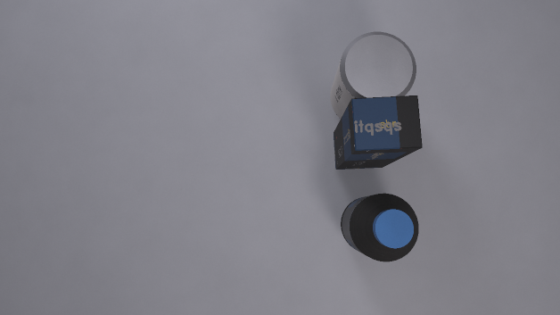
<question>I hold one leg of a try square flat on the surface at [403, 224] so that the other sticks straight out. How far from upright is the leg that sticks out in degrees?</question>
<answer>0 deg</answer>
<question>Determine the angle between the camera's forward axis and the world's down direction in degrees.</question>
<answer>6 deg</answer>
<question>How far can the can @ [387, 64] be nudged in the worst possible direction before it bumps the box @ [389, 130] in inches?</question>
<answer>0.2 inches</answer>
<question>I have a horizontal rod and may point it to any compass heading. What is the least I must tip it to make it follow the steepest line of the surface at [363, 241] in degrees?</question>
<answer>60 deg</answer>
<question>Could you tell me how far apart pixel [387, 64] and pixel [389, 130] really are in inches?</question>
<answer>3.4 inches</answer>
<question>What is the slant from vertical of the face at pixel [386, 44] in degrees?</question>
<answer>90 deg</answer>
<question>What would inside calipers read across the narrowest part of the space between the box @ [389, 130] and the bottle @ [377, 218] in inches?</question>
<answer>1.2 inches</answer>
